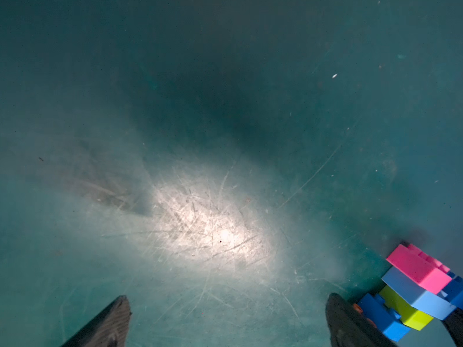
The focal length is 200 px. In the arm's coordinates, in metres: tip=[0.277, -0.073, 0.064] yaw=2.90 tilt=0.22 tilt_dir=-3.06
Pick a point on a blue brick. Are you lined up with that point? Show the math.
Blue brick: pixel (381, 315)
Going straight down, the gripper lands at: (213, 228)
Error right in the picture ≈ 0.162 m
Error up in the picture ≈ -0.107 m
Picture right, in the arm's axes = (cos(yaw), sin(yaw)) = (cos(2.90), sin(2.90)) = (-0.971, 0.239)
Picture up, in the arm's axes = (-sin(yaw), cos(yaw)) = (-0.239, -0.971)
Move = error right * picture right + error up * picture up = 0.162 * (-0.971, 0.239) + (-0.107) * (-0.239, -0.971) = (-0.132, 0.143) m
Target = tip + move = (0.277, -0.073) + (-0.132, 0.143) = (0.145, 0.070) m
Length of the move = sqrt((-0.132)^2 + 0.143^2) = 0.195 m
Lined up (within 0.02 m)? 0.195 >= 0.02, so no
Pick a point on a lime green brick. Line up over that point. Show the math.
Lime green brick: pixel (405, 309)
Going straight down, the gripper lands at: (213, 228)
Error right in the picture ≈ 0.183 m
Error up in the picture ≈ -0.099 m
Picture right, in the arm's axes = (cos(yaw), sin(yaw)) = (cos(2.90), sin(2.90)) = (-0.971, 0.239)
Picture up, in the arm's axes = (-sin(yaw), cos(yaw)) = (-0.239, -0.971)
Move = error right * picture right + error up * picture up = 0.183 * (-0.971, 0.239) + (-0.099) * (-0.239, -0.971) = (-0.154, 0.140) m
Target = tip + move = (0.277, -0.073) + (-0.154, 0.140) = (0.123, 0.067) m
Length of the move = sqrt((-0.154)^2 + 0.140^2) = 0.208 m
Lined up before moving (within 0.02 m)? 0.208 >= 0.02, so no
